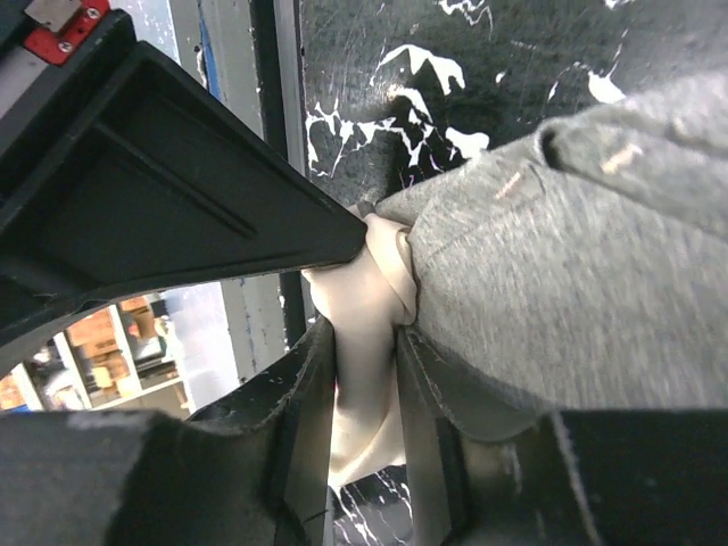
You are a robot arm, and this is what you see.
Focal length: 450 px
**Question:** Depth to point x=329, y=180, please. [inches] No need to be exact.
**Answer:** Around 7 in.

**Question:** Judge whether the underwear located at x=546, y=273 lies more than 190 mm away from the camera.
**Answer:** No.

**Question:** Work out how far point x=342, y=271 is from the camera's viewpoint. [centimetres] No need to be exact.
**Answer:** Around 14 cm.

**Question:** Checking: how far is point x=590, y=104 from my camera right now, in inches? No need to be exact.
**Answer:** Around 3 in.

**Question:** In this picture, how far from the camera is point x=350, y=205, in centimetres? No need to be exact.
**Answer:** Around 17 cm.

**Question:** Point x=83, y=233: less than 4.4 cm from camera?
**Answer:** No.

